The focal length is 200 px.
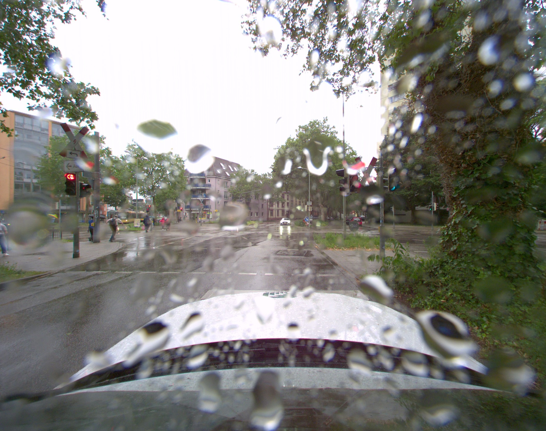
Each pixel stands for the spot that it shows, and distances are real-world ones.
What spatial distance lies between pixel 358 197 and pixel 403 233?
5.88 feet

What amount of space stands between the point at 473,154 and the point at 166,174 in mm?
48377

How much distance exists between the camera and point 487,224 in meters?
22.7

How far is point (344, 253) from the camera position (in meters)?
7.96

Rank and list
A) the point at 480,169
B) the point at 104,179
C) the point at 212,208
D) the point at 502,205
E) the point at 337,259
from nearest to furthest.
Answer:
the point at 337,259
the point at 104,179
the point at 480,169
the point at 502,205
the point at 212,208

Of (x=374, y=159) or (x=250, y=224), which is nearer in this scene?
(x=374, y=159)

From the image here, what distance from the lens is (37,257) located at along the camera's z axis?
7.82 meters

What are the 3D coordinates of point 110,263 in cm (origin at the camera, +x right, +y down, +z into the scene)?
(-1055, 308, 1293)

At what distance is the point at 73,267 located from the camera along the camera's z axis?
6.26 metres

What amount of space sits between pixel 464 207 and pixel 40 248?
51.8 m

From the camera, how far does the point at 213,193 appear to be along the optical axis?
53.5 meters

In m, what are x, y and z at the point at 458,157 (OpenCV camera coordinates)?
(24.15, -7.40, 27.19)

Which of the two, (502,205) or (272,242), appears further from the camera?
(502,205)

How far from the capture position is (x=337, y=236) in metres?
11.7

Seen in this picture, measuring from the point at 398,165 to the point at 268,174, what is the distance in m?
59.9

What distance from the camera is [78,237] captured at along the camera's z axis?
25.4 ft

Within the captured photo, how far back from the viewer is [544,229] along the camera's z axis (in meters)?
20.9

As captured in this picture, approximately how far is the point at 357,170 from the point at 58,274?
9.42m

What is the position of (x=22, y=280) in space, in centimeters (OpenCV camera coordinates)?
(-606, 155, 487)

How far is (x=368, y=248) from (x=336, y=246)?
1.37 metres

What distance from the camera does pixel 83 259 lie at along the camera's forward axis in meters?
7.33

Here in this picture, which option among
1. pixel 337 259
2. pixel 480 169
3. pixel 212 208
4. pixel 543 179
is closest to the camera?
pixel 337 259

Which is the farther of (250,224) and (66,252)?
(250,224)
